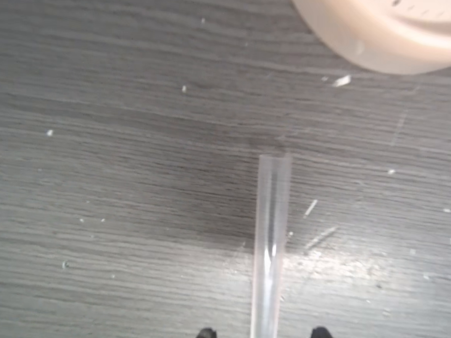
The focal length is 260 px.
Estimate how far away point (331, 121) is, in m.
0.12
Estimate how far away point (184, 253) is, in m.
0.14
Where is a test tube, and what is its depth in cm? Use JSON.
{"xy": [273, 173], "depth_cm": 12.7}
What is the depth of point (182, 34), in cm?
11.3
